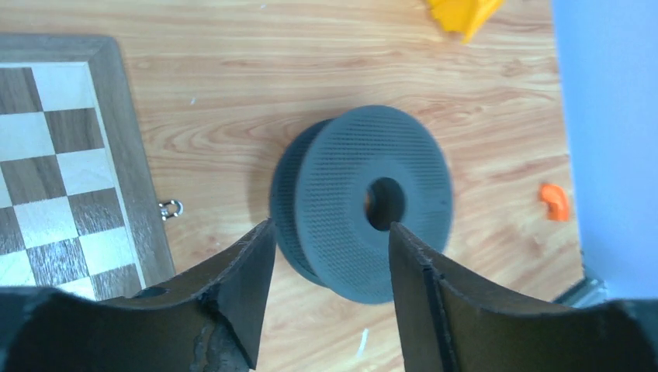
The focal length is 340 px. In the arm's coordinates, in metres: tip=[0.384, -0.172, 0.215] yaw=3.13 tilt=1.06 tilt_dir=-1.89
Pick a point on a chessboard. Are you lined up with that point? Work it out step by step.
Chessboard: at (83, 240)
Where the gripper would land if it went straight down: (231, 222)
Error right in the image ≈ -0.113 m
Error up in the image ≈ -0.014 m
Image right, in the arm's axes = (cos(yaw), sin(yaw)) = (cos(3.13), sin(3.13)) = (-1.000, 0.012)
Image up, in the arm's axes = (-sin(yaw), cos(yaw)) = (-0.012, -1.000)
Move = error right · image right + error up · image up = -0.113 · (-1.000, 0.012) + (-0.014) · (-0.012, -1.000) = (0.113, 0.013) m
New position = tip + move = (0.384, -0.172) + (0.113, 0.013) = (0.497, -0.159) m
Distance to move = √(0.113² + 0.013²) = 0.114 m
Lined up (within 0.02 m)? 0.114 ≥ 0.02, so no
